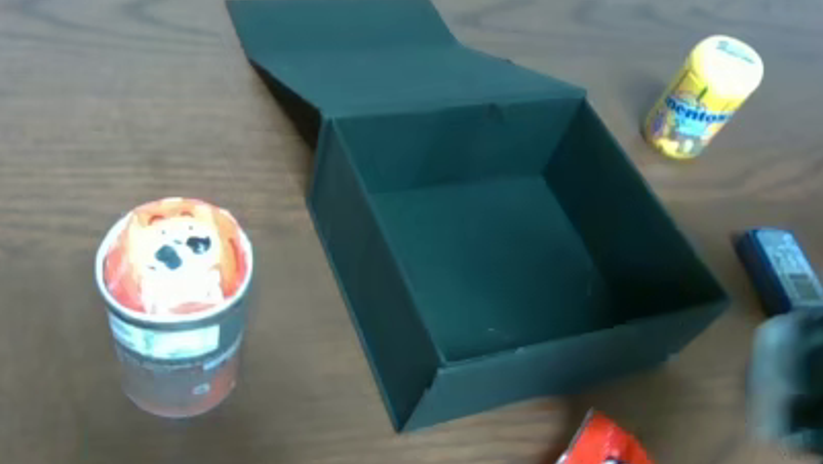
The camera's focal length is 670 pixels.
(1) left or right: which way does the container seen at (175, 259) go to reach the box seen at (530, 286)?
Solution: Right
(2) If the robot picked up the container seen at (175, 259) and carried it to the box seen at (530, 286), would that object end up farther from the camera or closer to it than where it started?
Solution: Farther
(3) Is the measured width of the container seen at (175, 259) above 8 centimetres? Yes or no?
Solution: No
